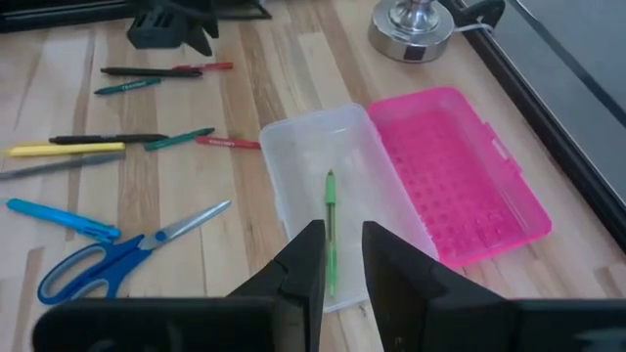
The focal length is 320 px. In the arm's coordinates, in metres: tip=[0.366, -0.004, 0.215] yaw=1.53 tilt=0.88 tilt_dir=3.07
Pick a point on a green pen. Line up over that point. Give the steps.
Green pen: at (331, 199)
Going straight down, the gripper lands at: (317, 314)
Offset right in the picture: about 0.016 m
Offset up in the picture: about 0.119 m
Picture right, in the arm's axes = (cos(yaw), sin(yaw)) = (cos(1.53), sin(1.53)) = (0.041, 0.999)
Picture up, in the arm's axes = (-sin(yaw), cos(yaw)) = (-0.999, 0.041)
Move = offset right * picture right + offset up * picture up = 0.016 * (0.041, 0.999) + 0.119 * (-0.999, 0.041) = (-0.118, 0.021) m
Goal = tip + move = (0.366, -0.004) + (-0.118, 0.021) = (0.248, 0.017) m
Length of the move = sqrt((-0.118)^2 + 0.021^2) = 0.120 m
Lined up already (within 0.02 m)? 0.120 >= 0.02, so no
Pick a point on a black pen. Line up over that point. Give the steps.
Black pen: at (110, 138)
Going straight down, the gripper lands at: (317, 314)
Offset right in the picture: about -0.257 m
Offset up in the picture: about 0.202 m
Picture right, in the arm's axes = (cos(yaw), sin(yaw)) = (cos(1.53), sin(1.53)) = (0.041, 0.999)
Picture up, in the arm's axes = (-sin(yaw), cos(yaw)) = (-0.999, 0.041)
Move = offset right * picture right + offset up * picture up = -0.257 * (0.041, 0.999) + 0.202 * (-0.999, 0.041) = (-0.212, -0.248) m
Goal = tip + move = (0.366, -0.004) + (-0.212, -0.248) = (0.154, -0.252) m
Length of the move = sqrt((-0.212)^2 + (-0.248)^2) = 0.326 m
Lined up already (within 0.02 m)? 0.326 >= 0.02, so no
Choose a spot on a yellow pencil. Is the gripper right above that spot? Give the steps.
Yellow pencil: at (42, 150)
Going straight down, the gripper lands at: (317, 314)
Offset right in the picture: about -0.332 m
Offset up in the picture: about 0.182 m
Picture right, in the arm's axes = (cos(yaw), sin(yaw)) = (cos(1.53), sin(1.53)) = (0.041, 0.999)
Picture up, in the arm's axes = (-sin(yaw), cos(yaw)) = (-0.999, 0.041)
Move = offset right * picture right + offset up * picture up = -0.332 * (0.041, 0.999) + 0.182 * (-0.999, 0.041) = (-0.195, -0.324) m
Goal = tip + move = (0.366, -0.004) + (-0.195, -0.324) = (0.171, -0.328) m
Length of the move = sqrt((-0.195)^2 + (-0.324)^2) = 0.378 m
Lined up (within 0.02 m)? 0.378 >= 0.02, so no
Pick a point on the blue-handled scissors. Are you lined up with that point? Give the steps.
Blue-handled scissors: at (124, 254)
Going straight down, the gripper lands at: (317, 314)
Offset right in the picture: about -0.197 m
Offset up in the picture: about 0.055 m
Picture right, in the arm's axes = (cos(yaw), sin(yaw)) = (cos(1.53), sin(1.53)) = (0.041, 0.999)
Picture up, in the arm's axes = (-sin(yaw), cos(yaw)) = (-0.999, 0.041)
Move = offset right * picture right + offset up * picture up = -0.197 * (0.041, 0.999) + 0.055 * (-0.999, 0.041) = (-0.063, -0.195) m
Goal = tip + move = (0.366, -0.004) + (-0.063, -0.195) = (0.303, -0.199) m
Length of the move = sqrt((-0.063)^2 + (-0.195)^2) = 0.205 m
Lined up (within 0.02 m)? 0.205 >= 0.02, so no
